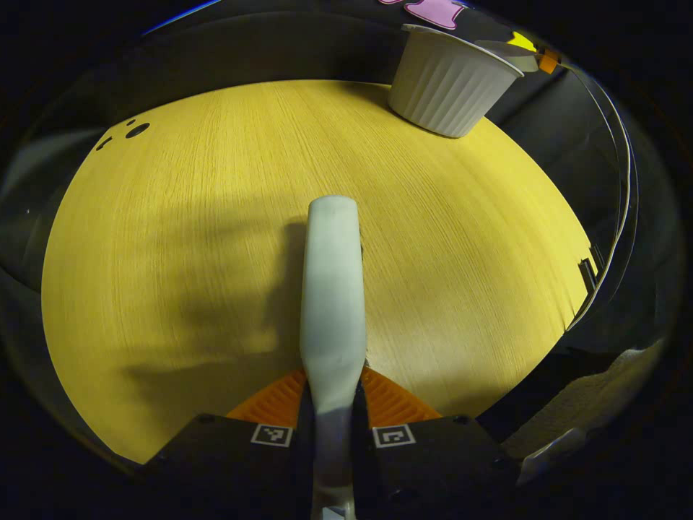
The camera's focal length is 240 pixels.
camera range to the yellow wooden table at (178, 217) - 17.4 centimeters
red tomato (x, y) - no red tomato in this image
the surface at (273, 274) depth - 17.6 centimeters
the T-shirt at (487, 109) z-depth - not in frame
